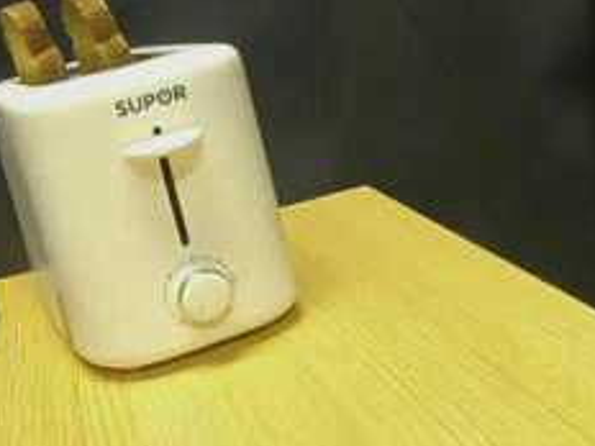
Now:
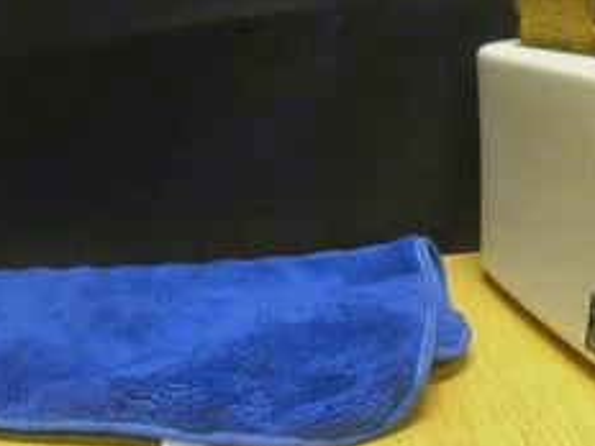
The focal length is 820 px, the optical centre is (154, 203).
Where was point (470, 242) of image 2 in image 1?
[23, 260]
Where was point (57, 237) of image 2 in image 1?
out of view
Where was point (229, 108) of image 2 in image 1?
out of view
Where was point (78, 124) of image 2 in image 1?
out of view
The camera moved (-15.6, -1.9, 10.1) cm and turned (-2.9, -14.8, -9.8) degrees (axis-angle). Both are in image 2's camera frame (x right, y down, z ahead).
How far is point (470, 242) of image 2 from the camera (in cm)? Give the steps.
Match in image 1: (23, 260)
Lens distortion: too large to triangulate
Estimated depth ≈ 58.1 cm
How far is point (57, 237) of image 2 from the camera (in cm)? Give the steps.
Match in image 1: out of view, so can't triangulate
Estimated depth ≈ 60.9 cm
